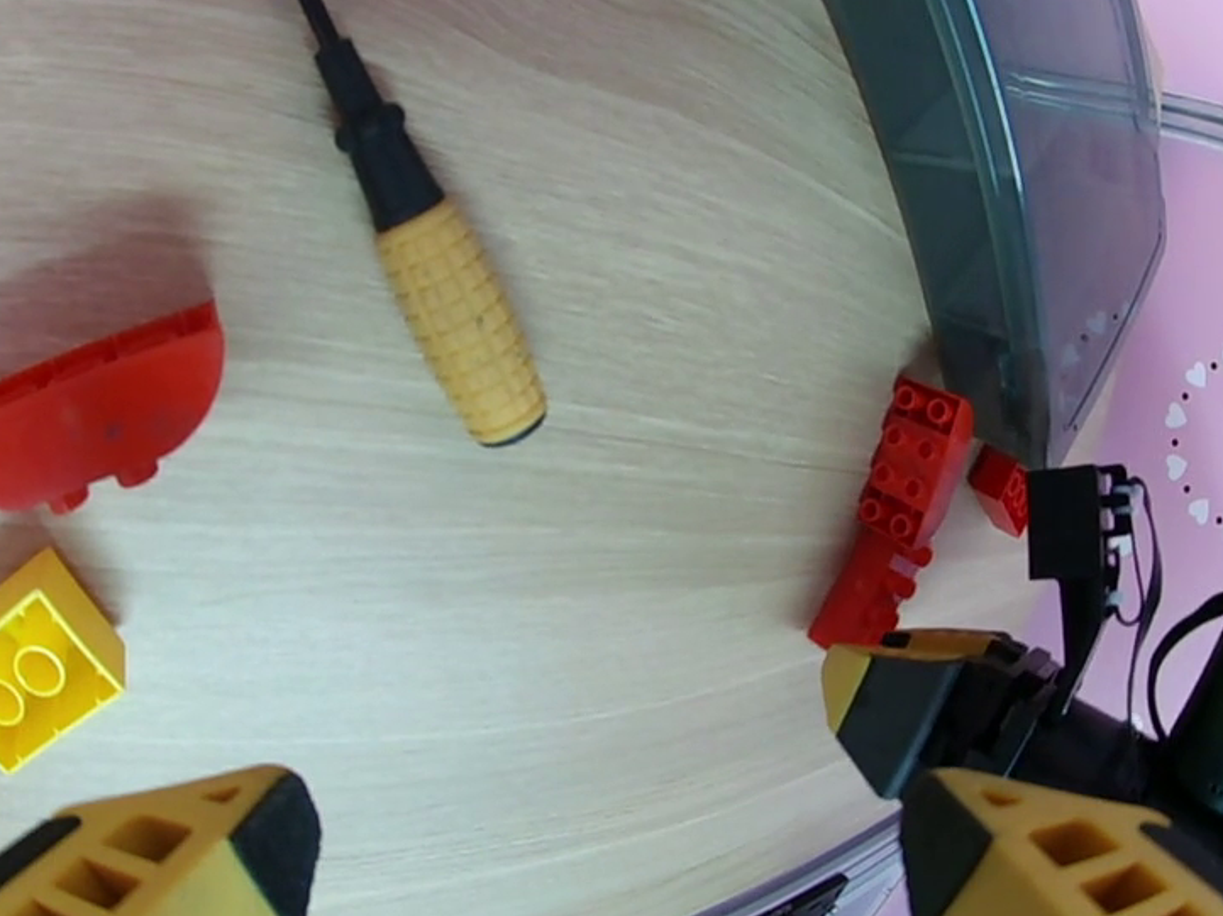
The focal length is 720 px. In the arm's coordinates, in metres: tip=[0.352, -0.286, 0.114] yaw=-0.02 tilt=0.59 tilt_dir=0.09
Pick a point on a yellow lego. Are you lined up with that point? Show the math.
Yellow lego: at (36, 657)
Going straight down, the gripper lands at: (374, 524)
Offset right in the image: about -0.090 m
Offset up in the image: about -0.001 m
Image right, in the arm's axes = (cos(yaw), sin(yaw)) = (cos(-0.02), sin(-0.02)) = (1.000, -0.020)
Image up, in the arm's axes = (-sin(yaw), cos(yaw)) = (0.020, 1.000)
Move = offset right * image right + offset up * image up = -0.090 * (1.000, -0.020) + (-0.001) * (0.020, 1.000) = (-0.090, 0.001) m
New position = tip + move = (0.352, -0.286) + (-0.090, 0.001) = (0.262, -0.285) m
Distance to move = sqrt((-0.090)^2 + 0.001^2) = 0.090 m
Lined up (within 0.02 m)? 0.090 >= 0.02, so no
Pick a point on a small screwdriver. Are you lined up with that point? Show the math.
Small screwdriver: at (449, 297)
Going straight down, the gripper lands at: (374, 524)
Offset right in the image: about 0.017 m
Offset up in the image: about 0.056 m
Image right, in the arm's axes = (cos(yaw), sin(yaw)) = (cos(-0.02), sin(-0.02)) = (1.000, -0.020)
Image up, in the arm's axes = (-sin(yaw), cos(yaw)) = (0.020, 1.000)
Move = offset right * image right + offset up * image up = 0.017 * (1.000, -0.020) + 0.056 * (0.020, 1.000) = (0.018, 0.056) m
New position = tip + move = (0.352, -0.286) + (0.018, 0.056) = (0.370, -0.230) m
Distance to move = sqrt(0.018^2 + 0.056^2) = 0.059 m
Lined up (within 0.02 m)? 0.059 >= 0.02, so no
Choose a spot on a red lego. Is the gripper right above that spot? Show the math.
Red lego: at (995, 478)
Going straight down, the gripper lands at: (374, 524)
Offset right in the image: about 0.301 m
Offset up in the image: about -0.056 m (measured parallel to the ground, though from here the point appears above the landing spot)
Image right, in the arm's axes = (cos(yaw), sin(yaw)) = (cos(-0.02), sin(-0.02)) = (1.000, -0.020)
Image up, in the arm's axes = (-sin(yaw), cos(yaw)) = (0.020, 1.000)
Move = offset right * image right + offset up * image up = 0.301 * (1.000, -0.020) + (-0.056) * (0.020, 1.000) = (0.300, -0.062) m
New position = tip + move = (0.352, -0.286) + (0.300, -0.062) = (0.652, -0.348) m
Distance to move = sqrt(0.300^2 + (-0.062)^2) = 0.306 m
Lined up (within 0.02 m)? 0.306 >= 0.02, so no
